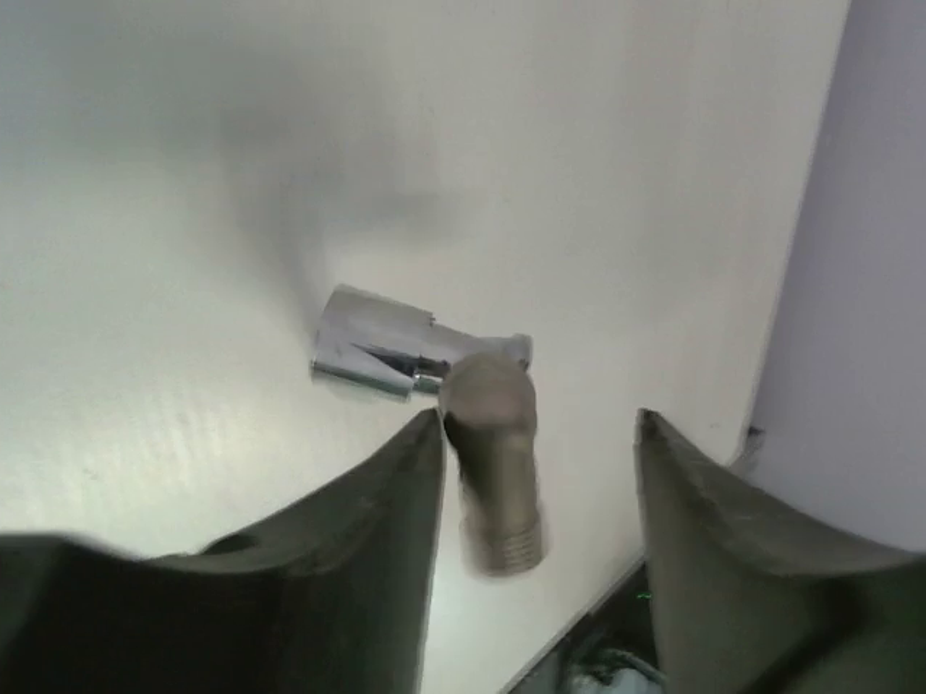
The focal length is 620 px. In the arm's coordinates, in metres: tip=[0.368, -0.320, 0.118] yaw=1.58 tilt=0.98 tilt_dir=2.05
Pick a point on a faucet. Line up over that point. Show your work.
Faucet: pixel (426, 363)
Where the gripper would land: (414, 367)
Gap right in the picture ≈ 0.003 m
Gap up in the picture ≈ 0.001 m
Picture right, in the arm's axes = (cos(yaw), sin(yaw)) = (cos(1.58), sin(1.58)) = (-0.009, 1.000)
Picture up, in the arm's axes = (-sin(yaw), cos(yaw)) = (-1.000, -0.009)
Move = gap right · picture right + gap up · picture up = 0.003 · (-0.009, 1.000) + 0.001 · (-1.000, -0.009) = (-0.001, 0.003) m
Target = tip + move = (0.368, -0.320) + (-0.001, 0.003) = (0.367, -0.317) m
Distance to move = √((-0.001)² + 0.003²) = 0.003 m
Lined up to begin with (within 0.02 m)? 0.003 < 0.02, so yes
